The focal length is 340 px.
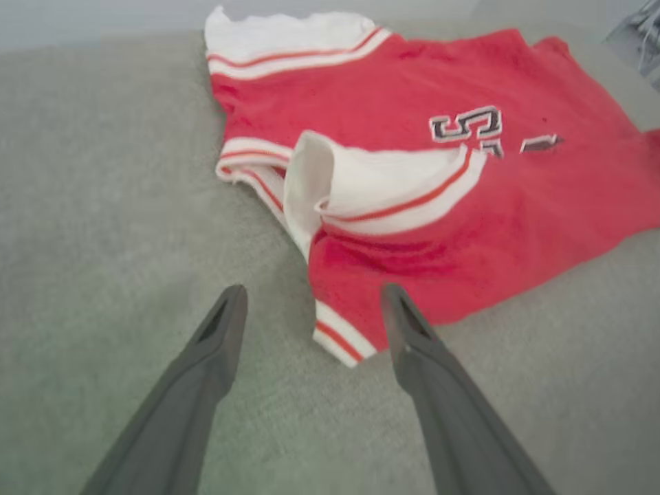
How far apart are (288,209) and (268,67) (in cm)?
13.1

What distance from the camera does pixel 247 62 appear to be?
0.788ft

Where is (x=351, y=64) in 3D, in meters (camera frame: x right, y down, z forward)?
(0.018, -0.149, 0.270)

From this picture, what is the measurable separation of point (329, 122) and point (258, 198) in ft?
0.263

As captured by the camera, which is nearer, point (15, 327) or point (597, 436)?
point (15, 327)

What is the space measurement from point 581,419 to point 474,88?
269 millimetres

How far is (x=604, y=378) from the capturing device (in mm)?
230

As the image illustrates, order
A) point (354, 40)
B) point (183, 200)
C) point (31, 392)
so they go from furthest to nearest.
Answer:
1. point (354, 40)
2. point (183, 200)
3. point (31, 392)

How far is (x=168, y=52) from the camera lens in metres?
0.242

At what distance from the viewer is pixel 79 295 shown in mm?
159

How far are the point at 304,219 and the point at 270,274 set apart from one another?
0.036 meters

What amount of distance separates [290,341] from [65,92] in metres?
0.216

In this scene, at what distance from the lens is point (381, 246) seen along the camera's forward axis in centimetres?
17.7

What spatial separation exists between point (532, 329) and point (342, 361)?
13.3 centimetres

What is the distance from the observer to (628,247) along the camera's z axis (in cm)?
28.4

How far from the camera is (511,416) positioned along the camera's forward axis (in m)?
0.195

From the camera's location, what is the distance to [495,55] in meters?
0.335

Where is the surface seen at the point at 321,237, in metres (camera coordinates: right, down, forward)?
(-0.005, -0.005, 0.181)

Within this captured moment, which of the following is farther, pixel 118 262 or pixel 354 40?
pixel 354 40

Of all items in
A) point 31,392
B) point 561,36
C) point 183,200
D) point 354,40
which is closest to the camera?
point 31,392

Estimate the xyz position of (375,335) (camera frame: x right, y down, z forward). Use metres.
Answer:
(0.022, 0.044, 0.169)

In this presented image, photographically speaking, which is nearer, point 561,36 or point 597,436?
point 597,436

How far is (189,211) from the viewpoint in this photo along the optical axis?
19.0cm
